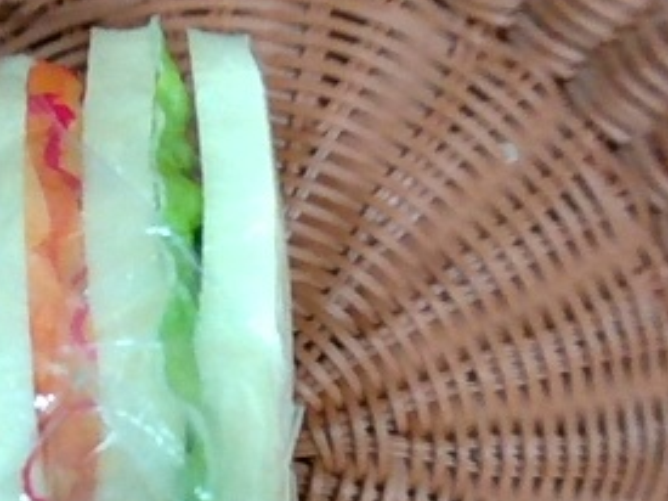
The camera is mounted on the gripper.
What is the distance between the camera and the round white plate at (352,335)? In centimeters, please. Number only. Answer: round white plate not found
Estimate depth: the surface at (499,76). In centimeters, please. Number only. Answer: 21.0
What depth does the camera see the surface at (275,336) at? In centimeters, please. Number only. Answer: 12.3
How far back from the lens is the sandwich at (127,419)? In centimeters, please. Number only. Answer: 11.5
